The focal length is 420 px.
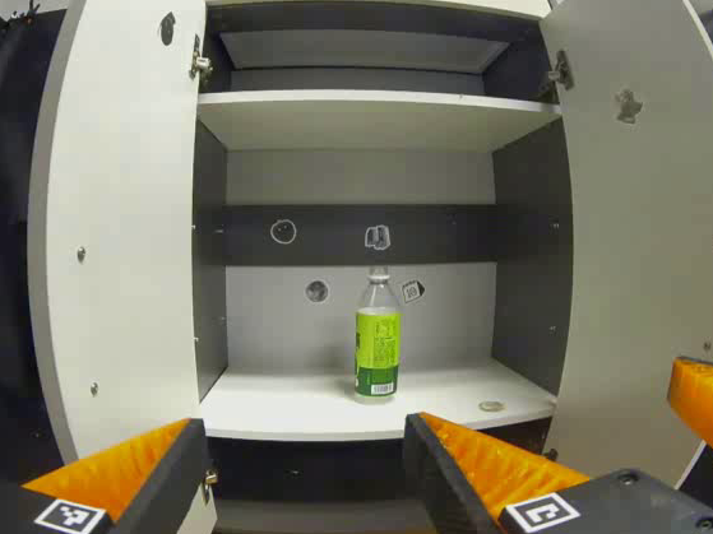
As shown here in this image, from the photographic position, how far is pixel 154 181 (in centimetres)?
32.0

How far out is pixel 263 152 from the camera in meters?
0.669

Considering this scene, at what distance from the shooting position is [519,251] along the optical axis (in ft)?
2.101

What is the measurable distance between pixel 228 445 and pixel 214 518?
0.771ft

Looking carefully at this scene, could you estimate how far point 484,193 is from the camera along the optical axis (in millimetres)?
727

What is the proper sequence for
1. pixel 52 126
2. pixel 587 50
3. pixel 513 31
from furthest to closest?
pixel 513 31 > pixel 587 50 > pixel 52 126

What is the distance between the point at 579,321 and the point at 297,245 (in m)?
0.463

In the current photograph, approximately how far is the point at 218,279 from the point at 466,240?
0.439 m

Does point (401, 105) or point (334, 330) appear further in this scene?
point (334, 330)

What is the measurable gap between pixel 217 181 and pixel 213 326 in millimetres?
258

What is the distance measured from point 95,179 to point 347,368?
1.906 ft

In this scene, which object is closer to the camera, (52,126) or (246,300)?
(52,126)

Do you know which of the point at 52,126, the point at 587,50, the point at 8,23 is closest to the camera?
the point at 52,126

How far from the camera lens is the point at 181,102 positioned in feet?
1.224

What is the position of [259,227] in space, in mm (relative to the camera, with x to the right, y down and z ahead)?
(-164, -76, 676)

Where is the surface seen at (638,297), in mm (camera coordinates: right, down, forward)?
(294, 43, 349)

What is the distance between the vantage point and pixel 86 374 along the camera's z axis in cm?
20.7

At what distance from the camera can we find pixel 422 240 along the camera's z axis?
71.5 cm

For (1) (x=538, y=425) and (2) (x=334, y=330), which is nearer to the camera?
(1) (x=538, y=425)

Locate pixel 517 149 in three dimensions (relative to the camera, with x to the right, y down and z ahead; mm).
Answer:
(275, -214, 620)

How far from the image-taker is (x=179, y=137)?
372mm

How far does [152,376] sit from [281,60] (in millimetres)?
608

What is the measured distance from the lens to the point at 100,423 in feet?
0.704
